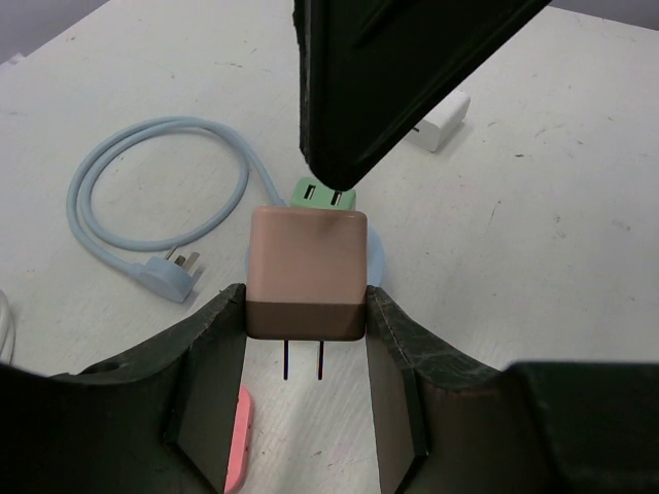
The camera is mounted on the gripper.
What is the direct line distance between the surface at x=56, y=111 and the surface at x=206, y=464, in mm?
455 millimeters
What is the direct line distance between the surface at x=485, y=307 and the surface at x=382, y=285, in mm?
78 millimeters
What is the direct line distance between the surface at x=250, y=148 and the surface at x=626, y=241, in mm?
332 millimeters
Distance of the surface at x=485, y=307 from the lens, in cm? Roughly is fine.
30 centimeters
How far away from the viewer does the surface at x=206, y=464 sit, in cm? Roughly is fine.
9 centimeters
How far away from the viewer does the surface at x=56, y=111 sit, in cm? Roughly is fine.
42 centimeters
